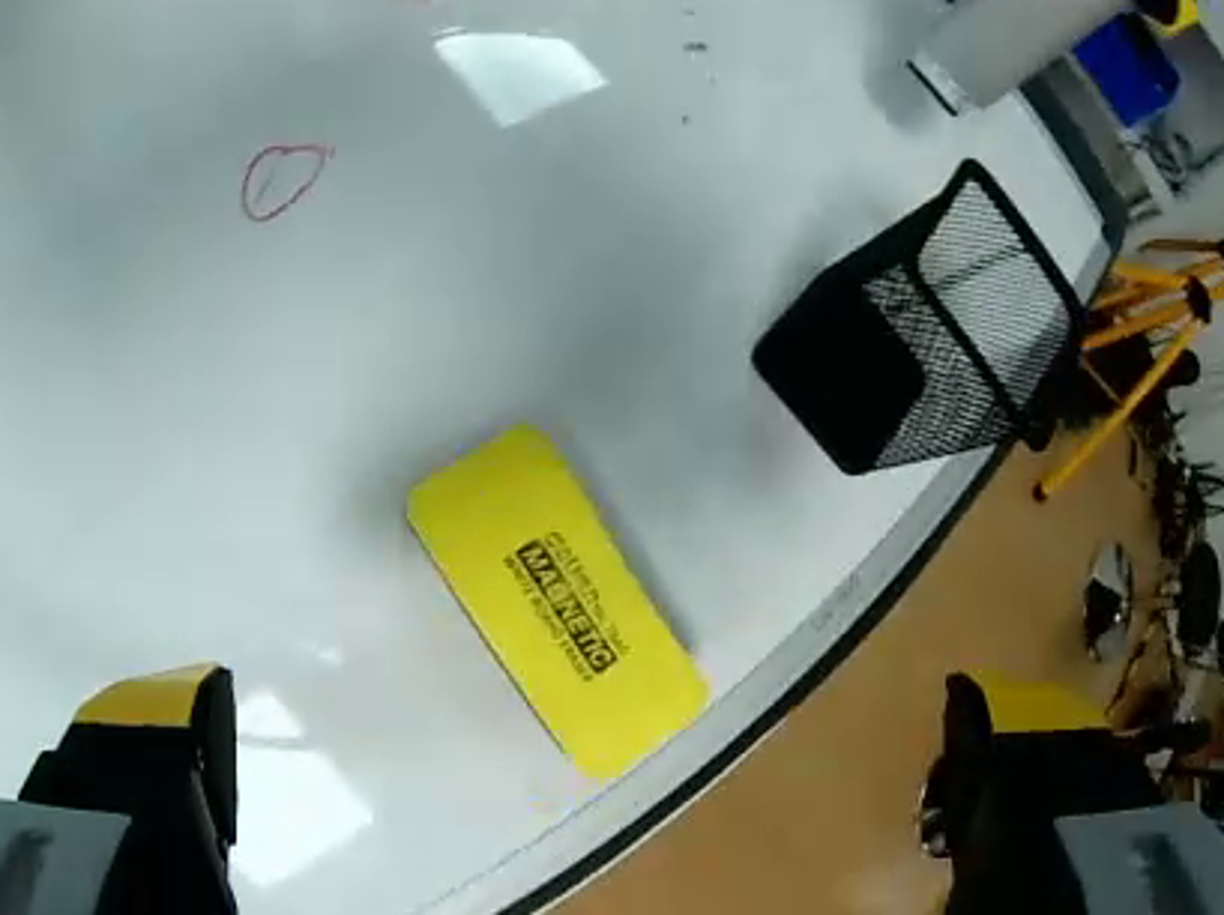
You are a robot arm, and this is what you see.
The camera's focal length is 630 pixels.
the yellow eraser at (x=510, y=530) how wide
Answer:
4.8 centimeters
